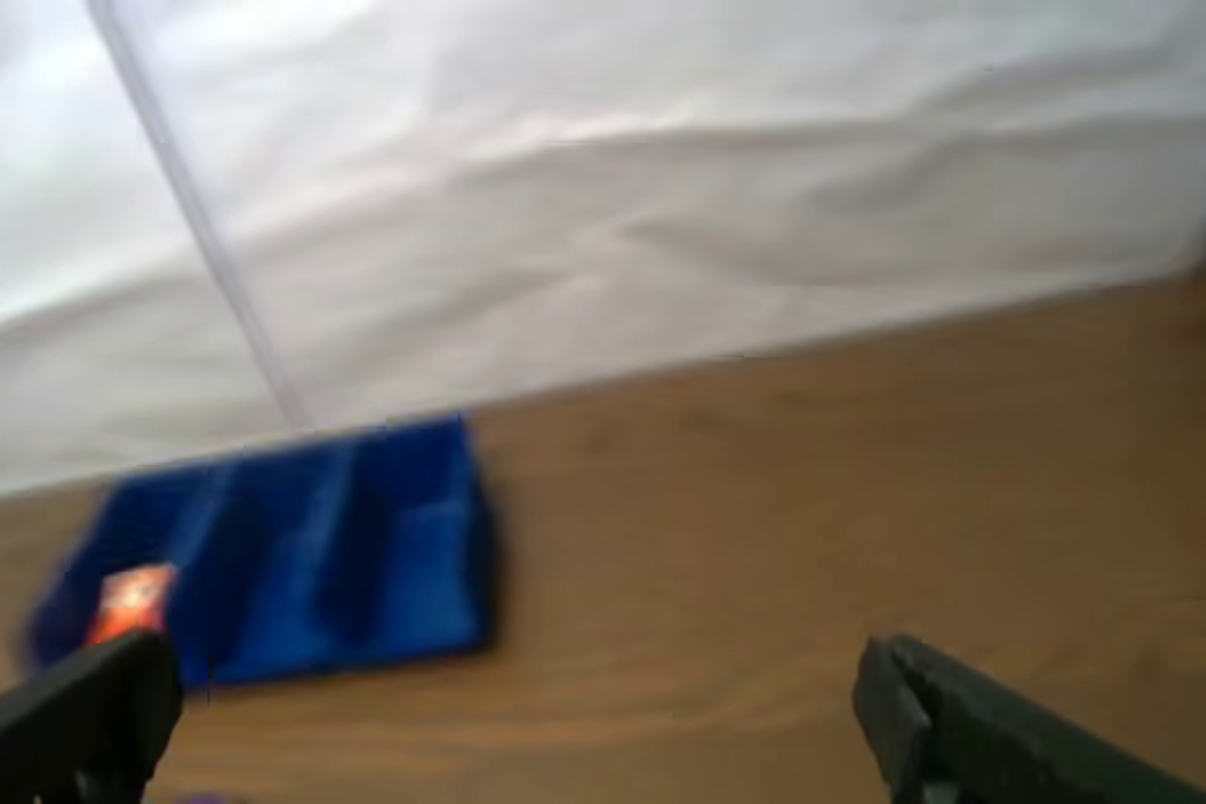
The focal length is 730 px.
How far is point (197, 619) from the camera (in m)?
0.47
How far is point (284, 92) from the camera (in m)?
0.52
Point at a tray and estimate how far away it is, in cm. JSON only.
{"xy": [282, 568], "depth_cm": 57.1}
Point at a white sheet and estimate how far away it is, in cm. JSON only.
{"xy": [595, 202], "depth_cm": 56.9}
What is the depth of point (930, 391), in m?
0.57
